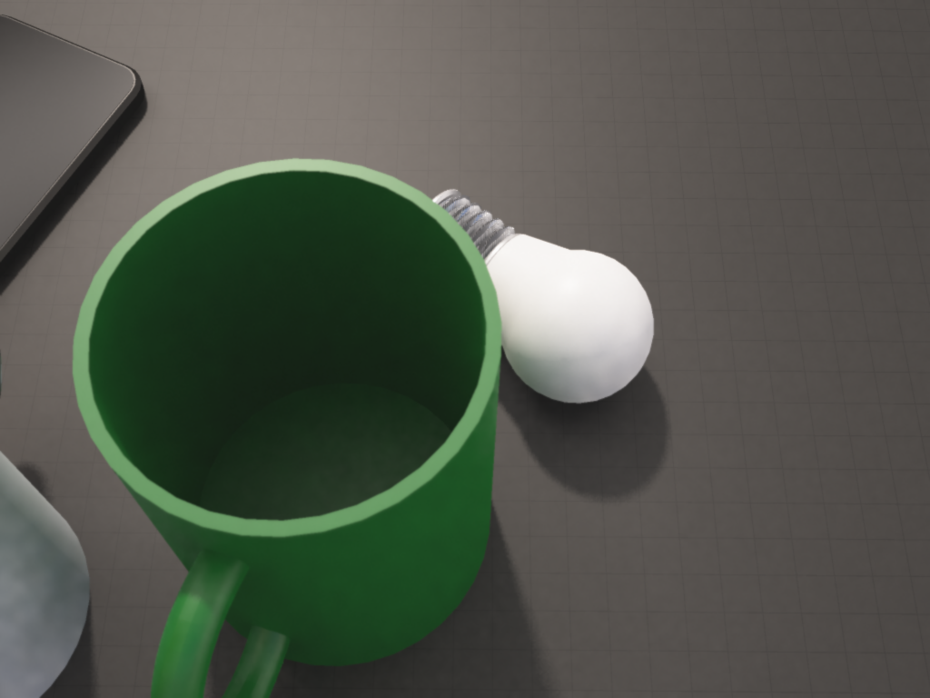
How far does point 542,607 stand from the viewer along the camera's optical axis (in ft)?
0.993

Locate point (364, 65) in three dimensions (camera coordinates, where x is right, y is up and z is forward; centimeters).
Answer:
(-3.5, 9.7, 39.0)

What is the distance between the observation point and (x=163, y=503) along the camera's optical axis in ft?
0.669

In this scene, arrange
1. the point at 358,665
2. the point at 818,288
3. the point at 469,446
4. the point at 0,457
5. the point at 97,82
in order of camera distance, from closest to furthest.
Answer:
the point at 469,446 → the point at 0,457 → the point at 358,665 → the point at 818,288 → the point at 97,82

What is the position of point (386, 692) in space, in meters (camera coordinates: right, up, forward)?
(-0.020, -0.089, 0.293)

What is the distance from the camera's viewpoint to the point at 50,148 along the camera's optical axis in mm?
363

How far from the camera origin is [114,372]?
236mm

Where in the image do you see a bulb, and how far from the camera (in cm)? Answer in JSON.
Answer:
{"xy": [560, 309], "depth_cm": 29.8}

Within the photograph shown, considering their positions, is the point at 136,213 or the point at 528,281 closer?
the point at 528,281

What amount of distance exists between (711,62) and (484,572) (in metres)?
0.197

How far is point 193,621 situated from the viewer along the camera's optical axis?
20.8 centimetres

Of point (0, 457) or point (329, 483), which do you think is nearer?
point (0, 457)

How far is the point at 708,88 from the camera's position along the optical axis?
385mm

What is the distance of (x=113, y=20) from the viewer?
1.310 ft

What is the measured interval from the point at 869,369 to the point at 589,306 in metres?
0.097

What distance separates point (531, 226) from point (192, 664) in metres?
0.193

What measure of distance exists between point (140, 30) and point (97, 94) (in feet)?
0.122

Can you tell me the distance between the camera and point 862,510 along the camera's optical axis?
0.316 m
